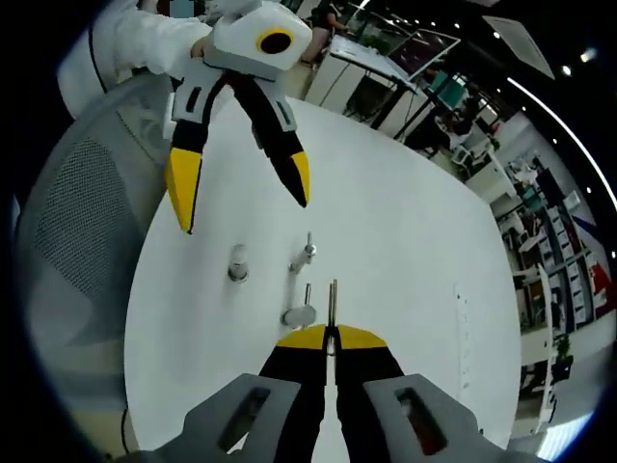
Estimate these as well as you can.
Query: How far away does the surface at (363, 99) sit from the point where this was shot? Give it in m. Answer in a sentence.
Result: The z-distance from the camera to the surface at (363, 99) is 1.715 m.
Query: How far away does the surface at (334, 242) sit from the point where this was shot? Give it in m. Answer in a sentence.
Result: The z-distance from the camera to the surface at (334, 242) is 0.305 m.
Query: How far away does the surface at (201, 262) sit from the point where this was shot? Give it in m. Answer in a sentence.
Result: The z-distance from the camera to the surface at (201, 262) is 0.217 m.
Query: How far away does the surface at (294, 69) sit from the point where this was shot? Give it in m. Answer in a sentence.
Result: The z-distance from the camera to the surface at (294, 69) is 2.314 m.
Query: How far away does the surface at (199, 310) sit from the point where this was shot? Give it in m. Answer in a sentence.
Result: The z-distance from the camera to the surface at (199, 310) is 0.193 m.
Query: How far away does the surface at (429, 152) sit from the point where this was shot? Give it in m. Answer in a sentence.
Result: The z-distance from the camera to the surface at (429, 152) is 2.130 m.
